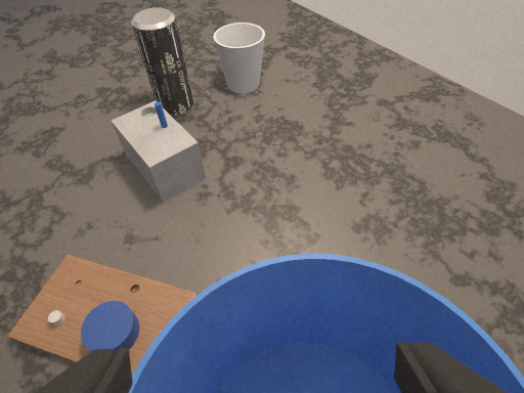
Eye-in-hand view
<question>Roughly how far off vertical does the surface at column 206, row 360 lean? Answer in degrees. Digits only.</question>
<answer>6</answer>
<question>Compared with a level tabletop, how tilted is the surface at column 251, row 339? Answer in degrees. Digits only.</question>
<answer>82</answer>
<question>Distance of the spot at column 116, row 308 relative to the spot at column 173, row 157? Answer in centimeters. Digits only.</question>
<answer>16</answer>
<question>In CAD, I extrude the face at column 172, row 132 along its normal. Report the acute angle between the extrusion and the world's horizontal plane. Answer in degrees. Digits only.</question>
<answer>90</answer>
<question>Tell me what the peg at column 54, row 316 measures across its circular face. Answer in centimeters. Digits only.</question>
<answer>1</answer>
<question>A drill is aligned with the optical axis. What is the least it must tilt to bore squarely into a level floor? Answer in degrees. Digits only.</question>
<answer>39</answer>
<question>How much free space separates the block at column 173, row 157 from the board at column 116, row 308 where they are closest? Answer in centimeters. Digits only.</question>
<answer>10</answer>
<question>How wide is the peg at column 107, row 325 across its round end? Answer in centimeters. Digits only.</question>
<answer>4</answer>
